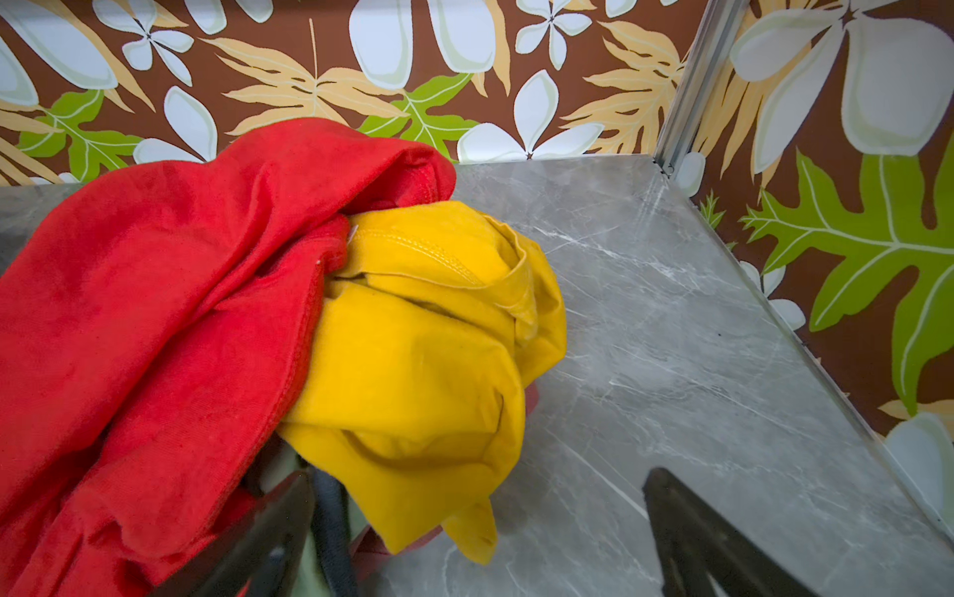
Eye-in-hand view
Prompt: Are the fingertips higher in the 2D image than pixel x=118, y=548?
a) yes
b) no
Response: a

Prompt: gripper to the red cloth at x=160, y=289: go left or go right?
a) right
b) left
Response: b

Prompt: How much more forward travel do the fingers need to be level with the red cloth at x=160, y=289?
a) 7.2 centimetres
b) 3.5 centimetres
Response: a

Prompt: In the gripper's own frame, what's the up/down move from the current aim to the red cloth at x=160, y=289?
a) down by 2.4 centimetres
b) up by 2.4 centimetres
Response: b

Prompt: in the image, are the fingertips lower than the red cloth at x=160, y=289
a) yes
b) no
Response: a

